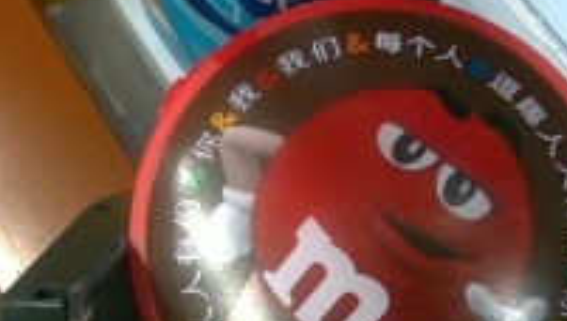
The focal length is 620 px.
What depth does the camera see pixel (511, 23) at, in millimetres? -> Roughly 236 mm.
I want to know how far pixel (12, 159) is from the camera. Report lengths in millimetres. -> Roughly 160 mm.
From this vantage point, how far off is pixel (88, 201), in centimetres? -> Roughly 15.6 cm.
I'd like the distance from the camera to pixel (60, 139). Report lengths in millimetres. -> Roughly 161 mm.
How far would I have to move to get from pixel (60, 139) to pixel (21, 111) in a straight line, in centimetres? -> Roughly 1.4 cm.
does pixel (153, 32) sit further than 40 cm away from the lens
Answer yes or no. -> No.
